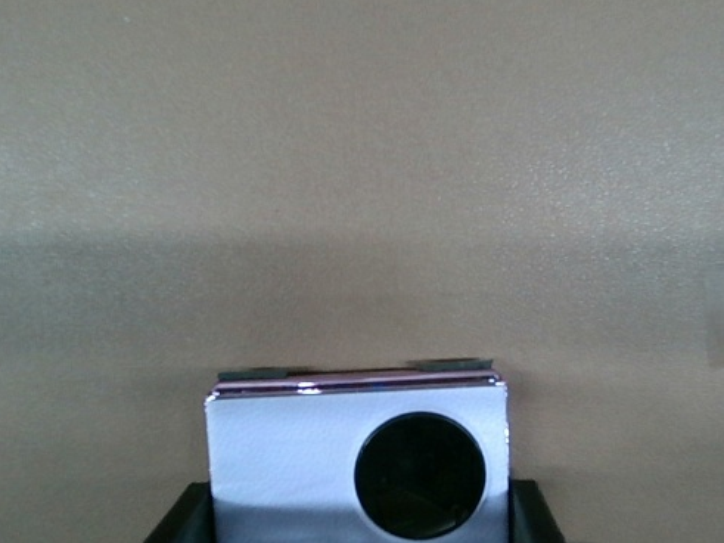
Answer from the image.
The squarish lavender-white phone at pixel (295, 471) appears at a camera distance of 5.5 inches.
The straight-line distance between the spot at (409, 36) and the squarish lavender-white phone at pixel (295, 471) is 4.4 inches.
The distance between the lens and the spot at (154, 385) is 6.1 inches.
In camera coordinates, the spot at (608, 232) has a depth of 5.8 inches.
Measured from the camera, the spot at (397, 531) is 5.4 inches away.
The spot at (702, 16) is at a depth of 5.6 inches.
